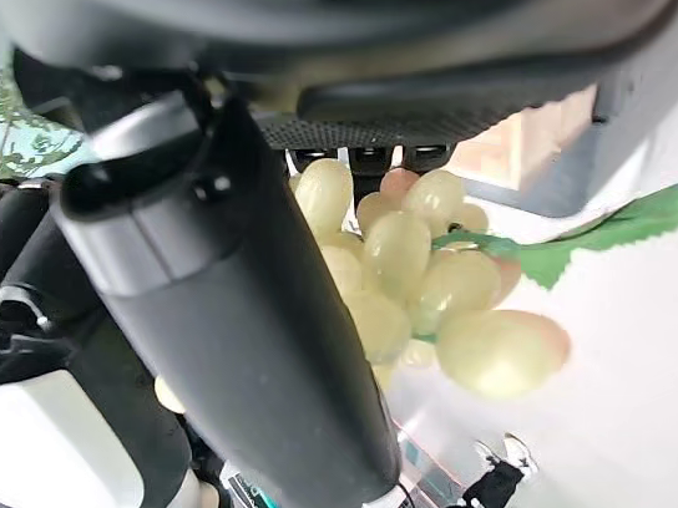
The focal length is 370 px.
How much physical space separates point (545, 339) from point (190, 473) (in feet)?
0.633

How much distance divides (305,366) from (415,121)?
1.97 inches

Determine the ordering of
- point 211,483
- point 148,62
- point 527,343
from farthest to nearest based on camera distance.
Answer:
point 211,483, point 527,343, point 148,62

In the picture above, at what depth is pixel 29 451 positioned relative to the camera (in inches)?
4.64

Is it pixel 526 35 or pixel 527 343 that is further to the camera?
pixel 527 343

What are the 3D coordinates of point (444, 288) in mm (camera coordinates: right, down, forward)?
(30, 10, 110)

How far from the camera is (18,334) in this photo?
10.7 cm

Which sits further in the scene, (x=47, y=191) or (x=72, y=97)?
(x=47, y=191)

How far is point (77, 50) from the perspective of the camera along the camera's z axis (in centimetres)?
4.7

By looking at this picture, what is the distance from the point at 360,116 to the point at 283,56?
0.060 feet

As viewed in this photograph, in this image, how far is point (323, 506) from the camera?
0.289 ft

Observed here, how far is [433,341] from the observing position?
11.2cm

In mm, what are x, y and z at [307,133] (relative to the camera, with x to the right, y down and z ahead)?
(-7, -26, 81)

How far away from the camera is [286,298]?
0.065 m

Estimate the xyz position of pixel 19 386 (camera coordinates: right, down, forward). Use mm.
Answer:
(-88, 37, 98)

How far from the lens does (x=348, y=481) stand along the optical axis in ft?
0.280

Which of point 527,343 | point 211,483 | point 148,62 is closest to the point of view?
point 148,62

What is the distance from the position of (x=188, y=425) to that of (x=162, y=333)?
128mm

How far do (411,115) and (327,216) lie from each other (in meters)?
0.057

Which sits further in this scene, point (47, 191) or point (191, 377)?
point (47, 191)

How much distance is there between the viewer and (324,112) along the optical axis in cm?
6.2

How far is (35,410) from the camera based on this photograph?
0.104 m

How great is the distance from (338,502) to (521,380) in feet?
0.182
